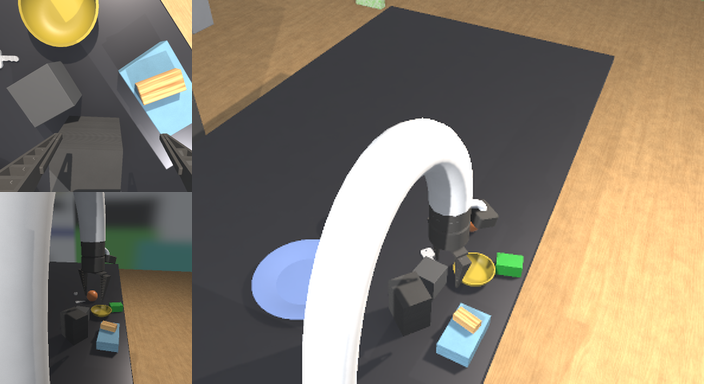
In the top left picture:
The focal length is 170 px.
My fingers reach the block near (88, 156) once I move two centimetres left, four centimetres down and four centimetres forward.
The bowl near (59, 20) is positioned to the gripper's left.
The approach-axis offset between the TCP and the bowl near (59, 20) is thirteen centimetres.
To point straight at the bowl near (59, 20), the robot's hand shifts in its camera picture up.
